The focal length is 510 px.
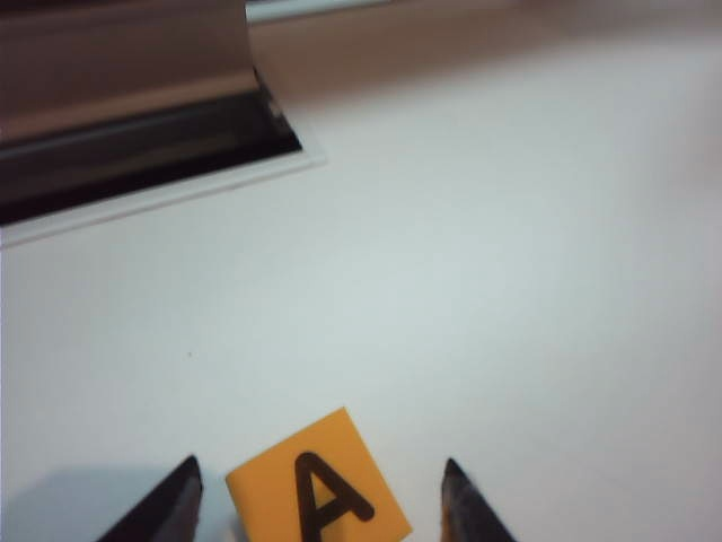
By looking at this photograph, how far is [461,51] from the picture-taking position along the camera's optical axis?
409 mm

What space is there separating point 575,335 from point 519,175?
11.7 centimetres

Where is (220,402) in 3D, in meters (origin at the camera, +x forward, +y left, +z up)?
(0.240, 0.070, -0.061)

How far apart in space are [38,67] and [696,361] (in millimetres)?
418

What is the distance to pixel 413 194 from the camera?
322 millimetres

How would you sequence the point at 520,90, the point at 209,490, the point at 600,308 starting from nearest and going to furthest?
the point at 209,490
the point at 600,308
the point at 520,90

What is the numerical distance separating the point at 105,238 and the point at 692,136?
407mm

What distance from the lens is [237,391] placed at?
0.243 m

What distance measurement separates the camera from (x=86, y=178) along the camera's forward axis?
30.0 cm

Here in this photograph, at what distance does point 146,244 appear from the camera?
0.281 metres

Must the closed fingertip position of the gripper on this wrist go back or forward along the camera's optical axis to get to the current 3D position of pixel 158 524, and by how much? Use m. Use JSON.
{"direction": "back", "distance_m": 0.018}

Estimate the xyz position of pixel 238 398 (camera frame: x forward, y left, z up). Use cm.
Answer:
(24.1, 6.2, -5.9)

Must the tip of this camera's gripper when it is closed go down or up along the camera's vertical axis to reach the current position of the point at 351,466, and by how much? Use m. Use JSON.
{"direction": "down", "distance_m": 0.031}

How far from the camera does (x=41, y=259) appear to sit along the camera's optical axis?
0.883ft

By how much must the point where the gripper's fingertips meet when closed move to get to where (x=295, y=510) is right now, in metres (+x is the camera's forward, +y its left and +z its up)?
(0.079, 0.016, -0.043)

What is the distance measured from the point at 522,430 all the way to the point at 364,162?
18.7cm

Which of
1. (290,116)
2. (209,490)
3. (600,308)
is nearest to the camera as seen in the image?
(209,490)

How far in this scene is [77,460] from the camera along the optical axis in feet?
0.722

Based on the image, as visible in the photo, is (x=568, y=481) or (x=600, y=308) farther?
(x=600, y=308)

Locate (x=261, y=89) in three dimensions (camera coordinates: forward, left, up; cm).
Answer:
(35.8, 7.6, 12.7)

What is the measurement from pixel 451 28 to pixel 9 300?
367mm

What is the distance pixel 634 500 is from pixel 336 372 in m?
0.150

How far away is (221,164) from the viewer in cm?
31.8

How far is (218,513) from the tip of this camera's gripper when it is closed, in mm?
146

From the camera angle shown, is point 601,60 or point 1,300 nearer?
point 1,300

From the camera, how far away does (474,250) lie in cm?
30.4

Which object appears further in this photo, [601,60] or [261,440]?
[601,60]
